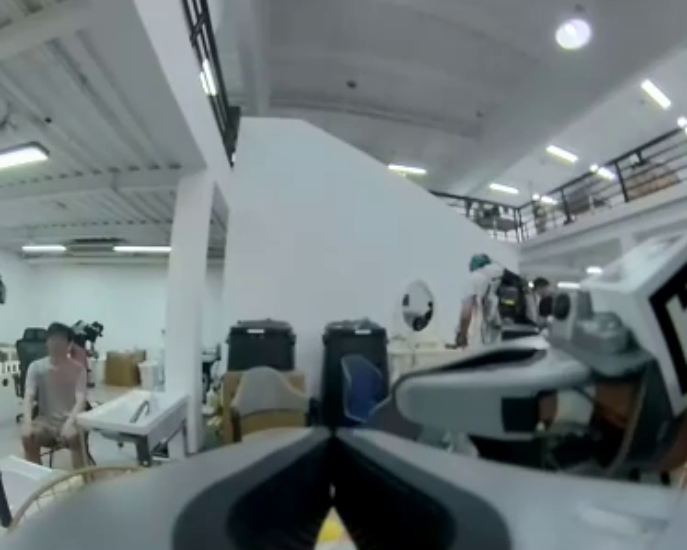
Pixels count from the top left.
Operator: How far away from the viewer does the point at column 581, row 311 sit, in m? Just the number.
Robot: 0.14
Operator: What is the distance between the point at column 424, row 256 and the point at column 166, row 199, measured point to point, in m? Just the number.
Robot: 3.37
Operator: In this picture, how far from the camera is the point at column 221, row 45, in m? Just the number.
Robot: 3.92
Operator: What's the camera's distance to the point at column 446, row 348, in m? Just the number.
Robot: 3.00
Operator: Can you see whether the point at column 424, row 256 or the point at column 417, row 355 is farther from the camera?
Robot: point at column 424, row 256
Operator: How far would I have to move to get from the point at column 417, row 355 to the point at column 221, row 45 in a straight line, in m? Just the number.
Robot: 5.88
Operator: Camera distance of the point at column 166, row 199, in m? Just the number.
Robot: 3.10
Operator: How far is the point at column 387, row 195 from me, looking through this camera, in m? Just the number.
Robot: 3.50
